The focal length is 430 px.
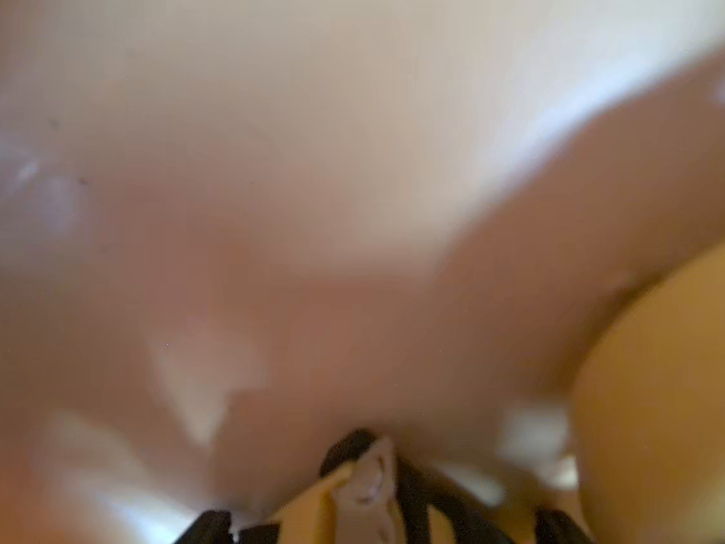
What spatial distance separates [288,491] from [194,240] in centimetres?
5.9

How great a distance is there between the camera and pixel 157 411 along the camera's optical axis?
0.084 meters

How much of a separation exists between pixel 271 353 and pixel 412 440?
33 millimetres

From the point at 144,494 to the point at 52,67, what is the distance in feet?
0.284

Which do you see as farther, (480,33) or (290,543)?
(290,543)

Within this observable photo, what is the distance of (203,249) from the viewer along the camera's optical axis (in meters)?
0.064

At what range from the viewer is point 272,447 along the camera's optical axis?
0.087 metres

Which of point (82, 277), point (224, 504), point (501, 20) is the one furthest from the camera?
point (224, 504)

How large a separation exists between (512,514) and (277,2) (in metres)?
0.102

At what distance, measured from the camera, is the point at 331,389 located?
0.256 ft

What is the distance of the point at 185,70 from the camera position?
48mm

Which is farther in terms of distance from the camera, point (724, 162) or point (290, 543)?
point (290, 543)

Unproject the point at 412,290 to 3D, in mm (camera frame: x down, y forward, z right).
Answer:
(3, 67, 8)

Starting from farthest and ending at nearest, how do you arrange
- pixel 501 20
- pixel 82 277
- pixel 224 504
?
pixel 224 504 > pixel 82 277 > pixel 501 20

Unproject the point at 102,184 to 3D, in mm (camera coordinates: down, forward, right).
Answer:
(-11, 58, -34)

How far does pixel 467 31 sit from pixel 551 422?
0.066m

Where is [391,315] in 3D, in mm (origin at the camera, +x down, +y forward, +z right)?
(7, 69, 5)

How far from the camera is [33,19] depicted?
0.152 feet

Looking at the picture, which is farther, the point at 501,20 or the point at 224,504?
the point at 224,504

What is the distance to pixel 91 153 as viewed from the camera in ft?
0.180

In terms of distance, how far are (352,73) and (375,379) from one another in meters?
0.048

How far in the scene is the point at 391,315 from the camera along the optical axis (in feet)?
0.227

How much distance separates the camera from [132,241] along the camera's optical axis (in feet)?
0.209
